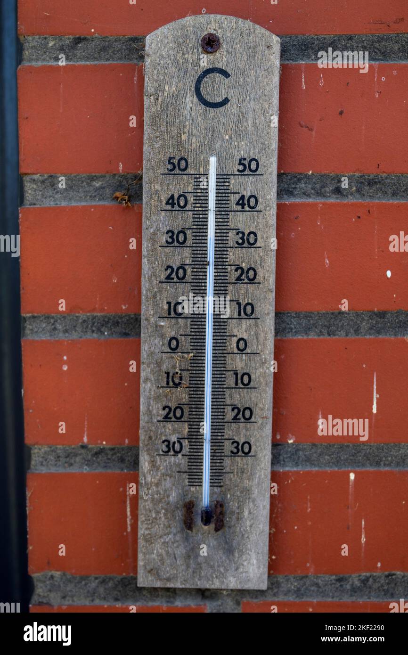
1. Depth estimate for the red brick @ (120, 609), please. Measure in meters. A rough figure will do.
Looks like 0.51 meters.
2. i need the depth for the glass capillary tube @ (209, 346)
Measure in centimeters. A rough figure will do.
49 centimeters.
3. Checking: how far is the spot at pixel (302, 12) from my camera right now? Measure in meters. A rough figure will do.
I'd say 0.50 meters.
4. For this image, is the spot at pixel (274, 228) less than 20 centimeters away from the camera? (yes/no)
no
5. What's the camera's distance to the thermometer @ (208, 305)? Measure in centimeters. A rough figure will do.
49 centimeters, roughly.
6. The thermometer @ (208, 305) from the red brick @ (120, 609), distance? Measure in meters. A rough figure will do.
0.20 meters or so.
